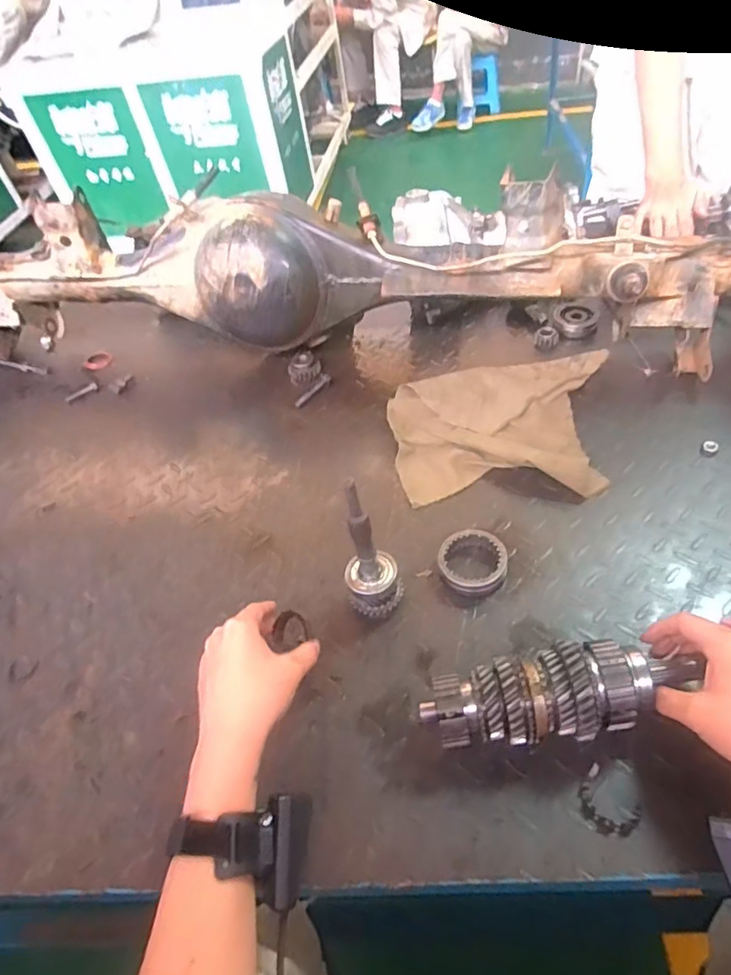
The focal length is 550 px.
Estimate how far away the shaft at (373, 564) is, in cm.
50.9
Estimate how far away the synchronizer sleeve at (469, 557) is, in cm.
56.7
